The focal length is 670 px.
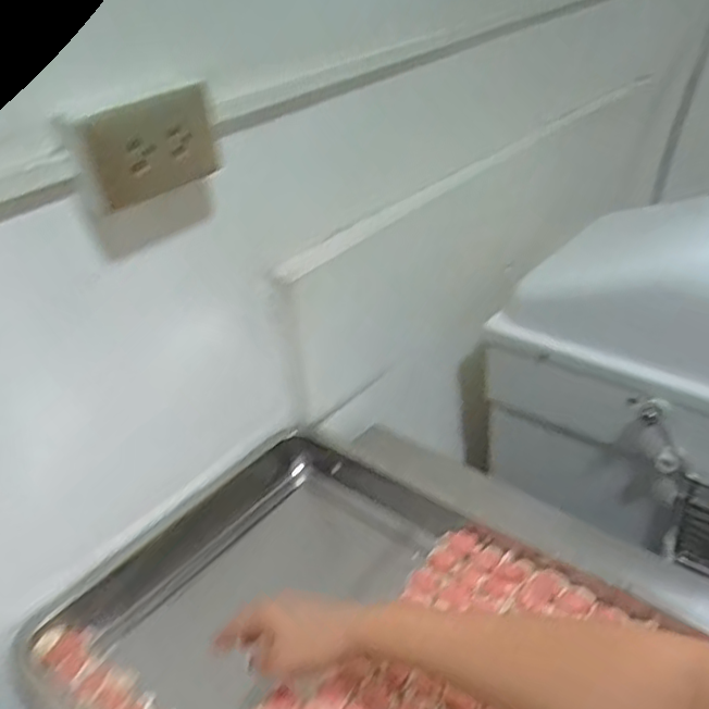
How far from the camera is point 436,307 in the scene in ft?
3.10

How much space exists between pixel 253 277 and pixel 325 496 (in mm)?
267

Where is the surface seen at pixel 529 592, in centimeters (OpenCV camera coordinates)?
(16.1, 21.9, 61.6)

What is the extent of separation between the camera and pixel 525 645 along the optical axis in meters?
0.38

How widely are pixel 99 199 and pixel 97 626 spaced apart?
1.564 ft

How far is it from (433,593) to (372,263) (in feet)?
1.59

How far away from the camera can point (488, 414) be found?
987 mm

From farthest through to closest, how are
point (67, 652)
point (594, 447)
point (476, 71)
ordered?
1. point (476, 71)
2. point (594, 447)
3. point (67, 652)

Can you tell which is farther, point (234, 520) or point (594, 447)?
point (594, 447)

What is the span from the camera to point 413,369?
1004mm

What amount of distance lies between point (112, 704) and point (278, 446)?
32.5 centimetres

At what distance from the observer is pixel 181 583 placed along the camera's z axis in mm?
788

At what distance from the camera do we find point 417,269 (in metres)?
0.96

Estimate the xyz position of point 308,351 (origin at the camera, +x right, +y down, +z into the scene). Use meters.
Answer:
(-0.071, -0.004, 1.028)

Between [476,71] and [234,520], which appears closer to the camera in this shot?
[234,520]

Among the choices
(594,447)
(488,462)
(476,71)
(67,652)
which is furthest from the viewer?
(476,71)

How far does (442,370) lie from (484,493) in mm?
293

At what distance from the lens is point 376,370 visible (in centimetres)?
101.5

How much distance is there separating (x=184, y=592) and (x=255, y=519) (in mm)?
115

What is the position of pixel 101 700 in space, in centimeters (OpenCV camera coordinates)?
(-21.4, 29.4, 56.8)

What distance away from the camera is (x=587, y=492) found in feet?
3.04

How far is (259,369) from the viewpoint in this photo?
78.2 centimetres

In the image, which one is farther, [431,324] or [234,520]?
[431,324]
